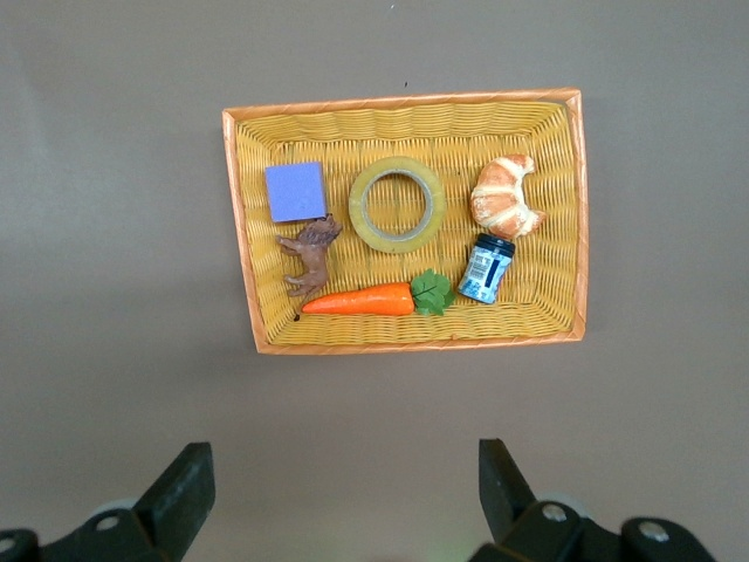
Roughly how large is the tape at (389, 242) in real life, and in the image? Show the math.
Physical span ≈ 11.1 cm
Edge pixels: (349, 204), (445, 204)
Apparent span = 445 - 349 = 96 px
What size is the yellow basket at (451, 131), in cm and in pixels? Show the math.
Physical span ≈ 39.6 cm
Edge pixels: (237, 233), (587, 213)
Apparent span = √((587 - 237)² + (233 - 213)²) = 351 px
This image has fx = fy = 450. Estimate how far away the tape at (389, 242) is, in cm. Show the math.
Distance from the camera = focal length · physical span / apparent span = 450 · 11.1 / 96 = 52.0 cm
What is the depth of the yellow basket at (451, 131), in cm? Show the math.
Distance from the camera = focal length · physical span / apparent span = 450 · 39.6 / 351 = 50.8 cm
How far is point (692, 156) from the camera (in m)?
0.556
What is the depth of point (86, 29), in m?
0.543
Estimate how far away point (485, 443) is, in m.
0.145
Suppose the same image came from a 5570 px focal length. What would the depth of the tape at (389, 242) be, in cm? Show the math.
Distance from the camera = focal length · physical span / apparent span = 5570 · 11.1 / 96 = 644.0 cm
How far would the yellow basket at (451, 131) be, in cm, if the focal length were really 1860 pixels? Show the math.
Distance from the camera = focal length · physical span / apparent span = 1860 · 39.6 / 351 = 209.8 cm
